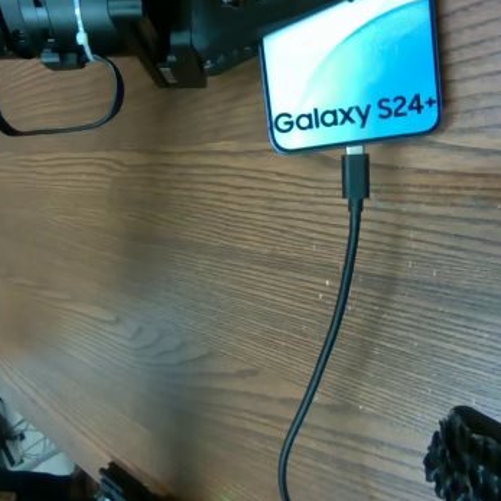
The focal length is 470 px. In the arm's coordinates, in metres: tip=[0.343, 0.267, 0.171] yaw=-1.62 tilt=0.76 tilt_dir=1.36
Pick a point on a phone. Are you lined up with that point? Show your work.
Phone: at (351, 61)
Where the gripper would land, going straight down: (479, 243)
Gap right in the picture ≈ -0.053 m
Gap up in the picture ≈ 0.080 m
Picture right, in the arm's axes = (cos(yaw), sin(yaw)) = (cos(-1.62), sin(-1.62)) = (-0.049, -0.999)
Picture up, in the arm's axes = (-sin(yaw), cos(yaw)) = (0.999, -0.049)
Move = gap right · picture right + gap up · picture up = -0.053 · (-0.049, -0.999) + 0.080 · (0.999, -0.049) = (0.083, 0.049) m
Target = tip + move = (0.343, 0.267) + (0.083, 0.049) = (0.426, 0.316) m
Length of the move = √(0.083² + 0.049²) = 0.096 m
Lined up (within 0.02 m)? 0.096 ≥ 0.02, so no
